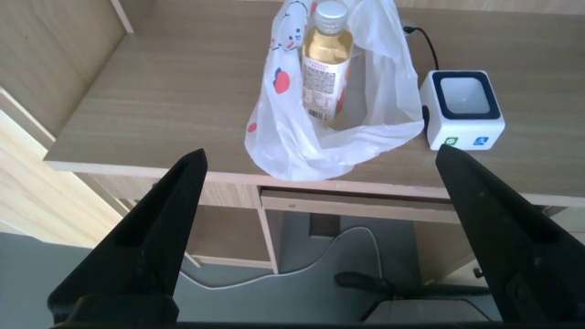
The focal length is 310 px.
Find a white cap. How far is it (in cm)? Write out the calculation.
Location: (332, 14)
Edge pixels: (314, 17), (346, 17)
Apparent span = 346 − 314 = 32 px
Real span ≈ 3.7 cm
Distance = focal length × real span / apparent span = 310 × 3.7 / 32 = 35.8 cm
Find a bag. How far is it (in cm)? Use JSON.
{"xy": [303, 151], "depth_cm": 34.8}
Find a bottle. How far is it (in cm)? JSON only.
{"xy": [327, 45], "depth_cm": 36.8}
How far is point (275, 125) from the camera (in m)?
0.38
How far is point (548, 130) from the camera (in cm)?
47.9
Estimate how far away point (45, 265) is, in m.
1.08
